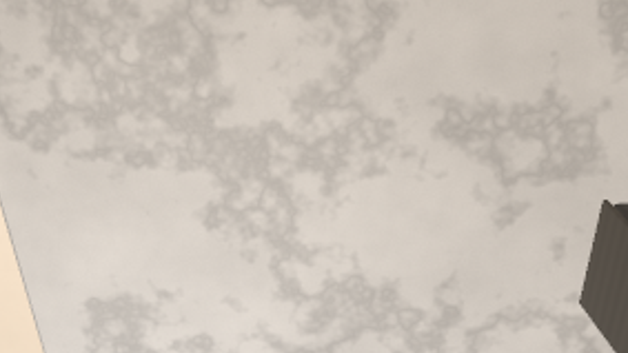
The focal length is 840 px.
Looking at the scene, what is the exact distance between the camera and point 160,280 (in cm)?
41.8

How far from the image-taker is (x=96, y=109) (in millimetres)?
379

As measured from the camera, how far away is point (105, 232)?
40.5cm

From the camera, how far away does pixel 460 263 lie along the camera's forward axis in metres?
0.424

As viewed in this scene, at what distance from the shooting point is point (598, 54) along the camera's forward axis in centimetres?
38.7

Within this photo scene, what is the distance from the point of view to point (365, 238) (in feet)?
1.364

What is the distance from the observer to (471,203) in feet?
1.351

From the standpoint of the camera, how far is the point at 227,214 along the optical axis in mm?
405

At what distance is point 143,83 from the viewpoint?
14.80 inches
